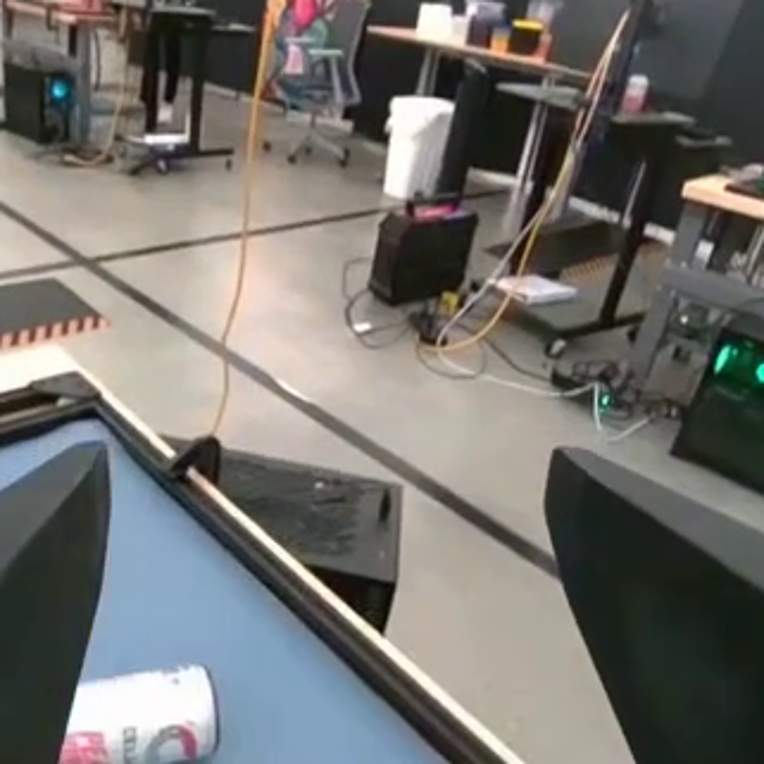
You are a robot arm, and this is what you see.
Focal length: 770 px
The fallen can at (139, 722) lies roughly 17 inches from the fingertips.
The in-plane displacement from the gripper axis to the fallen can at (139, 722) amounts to 4 inches left and 13 inches down.
